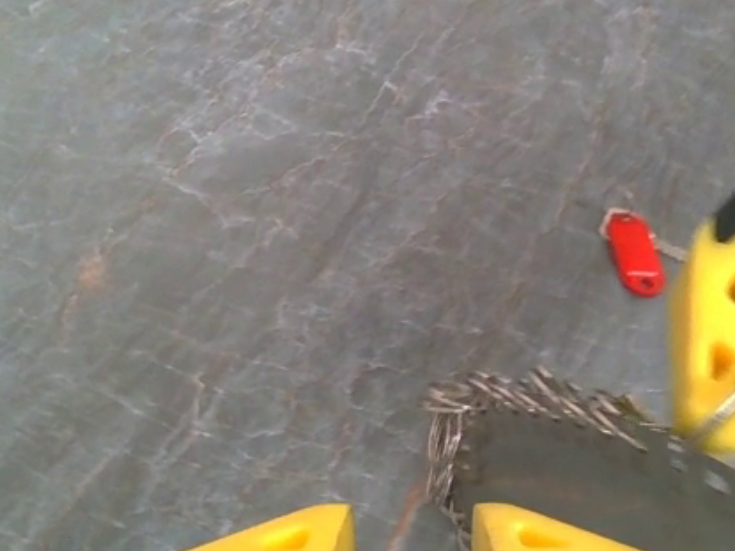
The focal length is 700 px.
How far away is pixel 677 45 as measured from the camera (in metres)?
0.459

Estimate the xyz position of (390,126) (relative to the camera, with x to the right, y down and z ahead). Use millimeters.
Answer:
(13, -82, 383)

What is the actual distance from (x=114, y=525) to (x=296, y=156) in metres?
0.196

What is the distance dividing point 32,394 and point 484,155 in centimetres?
24.4

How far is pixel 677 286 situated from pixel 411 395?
160 mm

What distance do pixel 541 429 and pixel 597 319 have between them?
0.170 m

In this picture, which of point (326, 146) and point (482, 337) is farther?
point (326, 146)

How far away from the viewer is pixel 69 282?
30.4 centimetres

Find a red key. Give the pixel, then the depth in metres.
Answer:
(634, 252), 0.333 metres

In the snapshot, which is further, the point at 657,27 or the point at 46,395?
the point at 657,27

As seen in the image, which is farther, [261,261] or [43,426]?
[261,261]

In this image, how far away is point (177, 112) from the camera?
37.7cm

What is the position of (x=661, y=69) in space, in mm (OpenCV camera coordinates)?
(190, -133, 440)

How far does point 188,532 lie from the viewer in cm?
24.4

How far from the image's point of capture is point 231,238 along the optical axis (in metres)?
0.326

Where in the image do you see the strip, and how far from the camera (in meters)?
[608, 481], 0.136 meters

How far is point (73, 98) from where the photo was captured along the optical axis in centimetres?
37.7

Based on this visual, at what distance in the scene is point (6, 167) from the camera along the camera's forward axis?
13.47 inches

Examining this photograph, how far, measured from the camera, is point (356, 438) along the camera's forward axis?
27.0 cm
